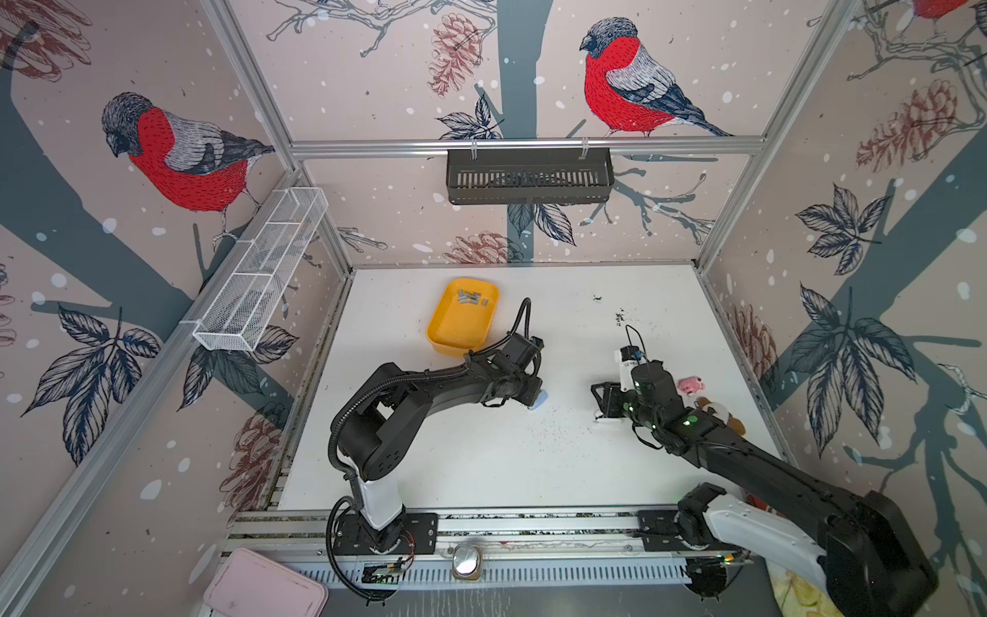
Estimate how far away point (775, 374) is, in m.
0.933
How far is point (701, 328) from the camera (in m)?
1.071
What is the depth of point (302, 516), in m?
0.785
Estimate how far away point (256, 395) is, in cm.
85.3
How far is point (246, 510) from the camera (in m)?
0.803
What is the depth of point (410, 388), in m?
0.520
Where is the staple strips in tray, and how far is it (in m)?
(463, 296), 1.147 m
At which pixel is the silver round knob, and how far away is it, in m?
(467, 557), 0.630 m
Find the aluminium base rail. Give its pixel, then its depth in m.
(627, 546), 0.732 m
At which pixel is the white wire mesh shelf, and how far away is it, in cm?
(259, 265), 80.1 cm
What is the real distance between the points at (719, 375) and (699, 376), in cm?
6.5
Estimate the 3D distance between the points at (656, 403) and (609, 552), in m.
0.333
